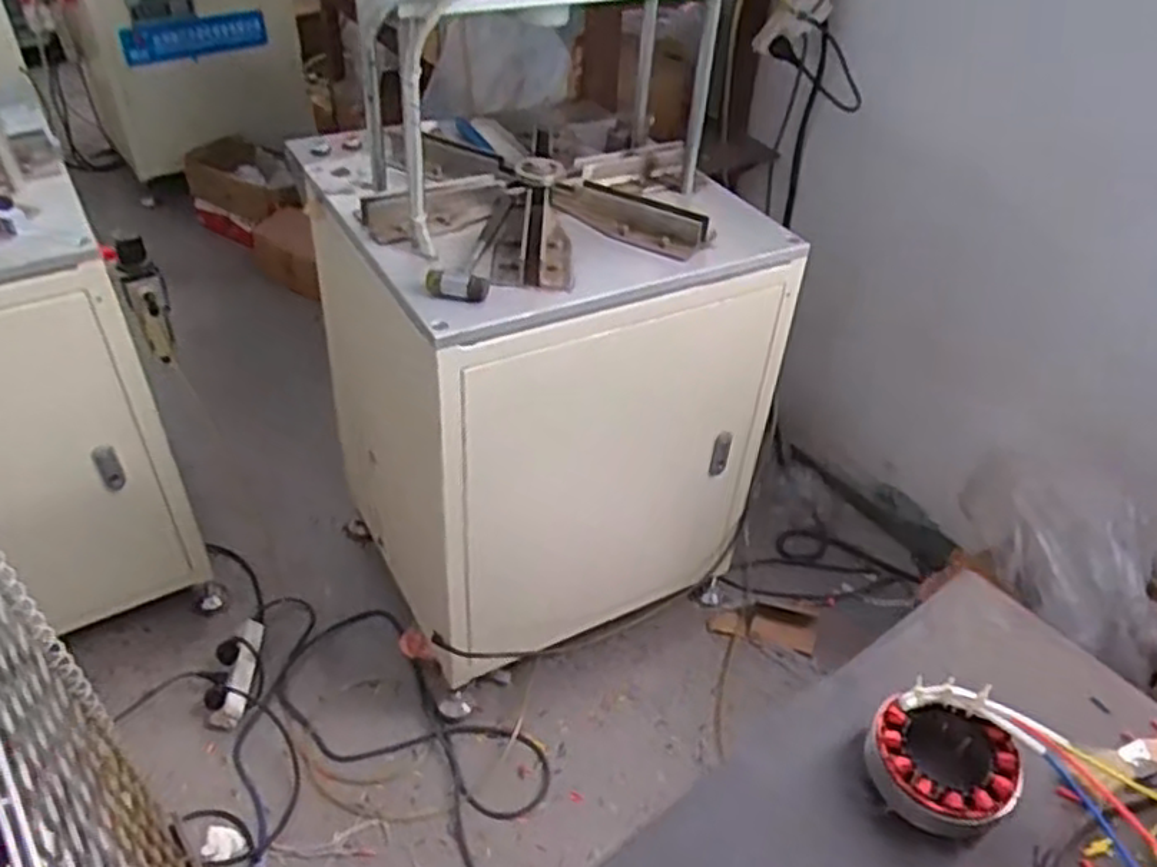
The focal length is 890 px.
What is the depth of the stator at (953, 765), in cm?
55.9
